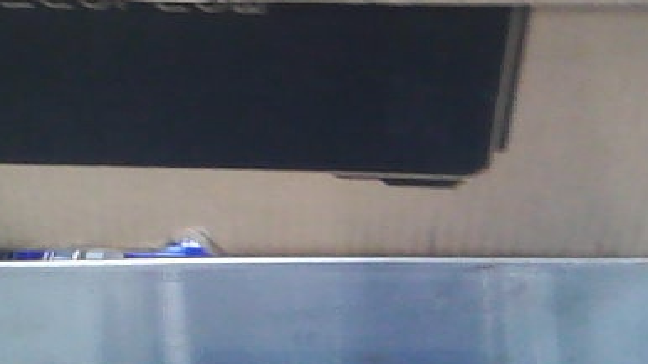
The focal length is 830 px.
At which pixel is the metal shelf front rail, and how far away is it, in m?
(56, 331), 0.331 m
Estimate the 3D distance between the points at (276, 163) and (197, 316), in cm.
7.9
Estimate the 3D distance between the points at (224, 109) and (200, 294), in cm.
8.4
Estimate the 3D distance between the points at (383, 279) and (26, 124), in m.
0.143
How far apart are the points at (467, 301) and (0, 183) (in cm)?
18.2
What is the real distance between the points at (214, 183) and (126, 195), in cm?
3.3
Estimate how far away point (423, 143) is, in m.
0.287
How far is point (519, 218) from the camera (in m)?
0.304
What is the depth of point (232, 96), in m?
0.281
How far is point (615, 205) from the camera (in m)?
0.300
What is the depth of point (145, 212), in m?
0.306
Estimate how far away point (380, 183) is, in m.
0.297
